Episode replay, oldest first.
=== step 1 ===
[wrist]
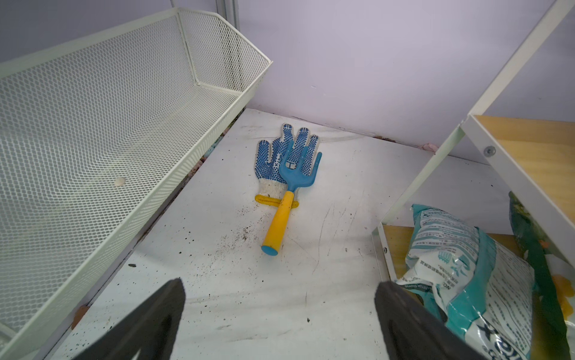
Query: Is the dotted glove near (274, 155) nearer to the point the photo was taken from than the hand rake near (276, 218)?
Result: No.
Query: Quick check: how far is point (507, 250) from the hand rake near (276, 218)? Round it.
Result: Around 27 cm.
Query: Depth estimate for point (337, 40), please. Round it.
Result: Around 38 cm.
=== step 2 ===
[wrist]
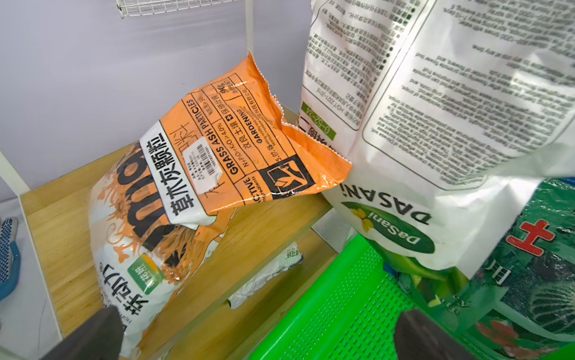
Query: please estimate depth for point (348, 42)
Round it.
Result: Around 19 cm.
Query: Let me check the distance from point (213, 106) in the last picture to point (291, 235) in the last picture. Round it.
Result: Around 12 cm.
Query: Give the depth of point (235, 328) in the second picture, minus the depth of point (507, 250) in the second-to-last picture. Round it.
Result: 14 cm.
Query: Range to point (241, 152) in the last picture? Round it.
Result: Around 20 cm.
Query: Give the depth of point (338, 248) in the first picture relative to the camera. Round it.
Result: Around 31 cm.
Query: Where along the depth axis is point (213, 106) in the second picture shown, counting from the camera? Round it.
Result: Around 22 cm.
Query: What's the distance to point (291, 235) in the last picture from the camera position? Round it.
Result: Around 25 cm.
